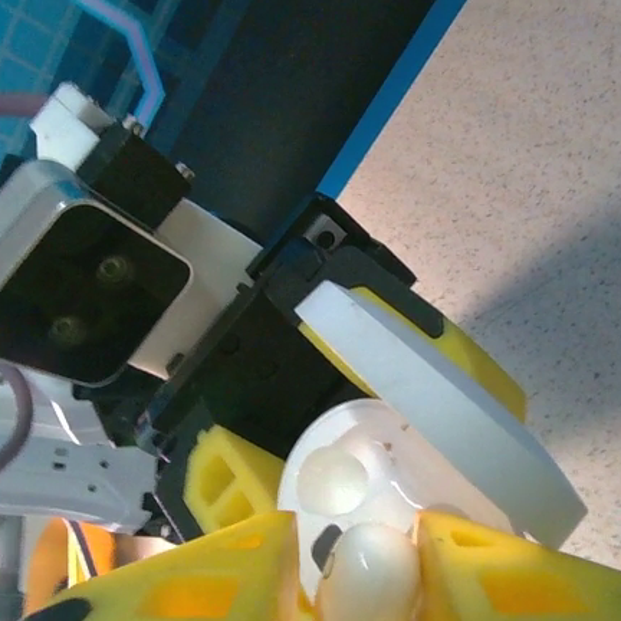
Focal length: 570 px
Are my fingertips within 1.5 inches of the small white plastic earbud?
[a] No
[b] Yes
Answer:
b
